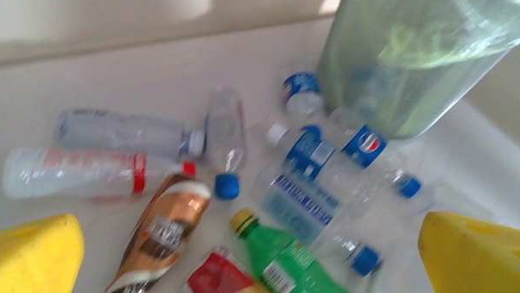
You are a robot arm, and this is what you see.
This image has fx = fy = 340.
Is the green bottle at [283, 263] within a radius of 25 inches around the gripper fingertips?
Yes
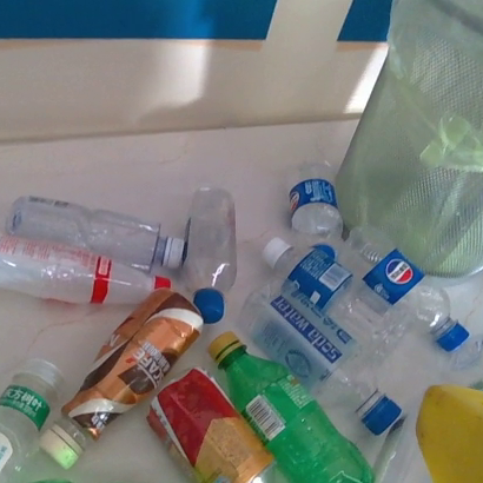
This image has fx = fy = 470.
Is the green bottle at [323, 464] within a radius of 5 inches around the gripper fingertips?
No
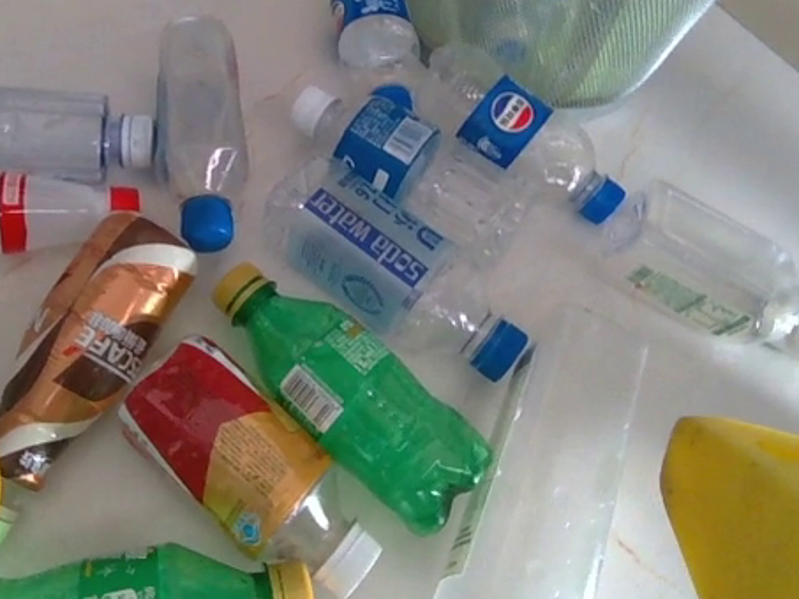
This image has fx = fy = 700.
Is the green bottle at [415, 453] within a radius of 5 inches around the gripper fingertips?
No
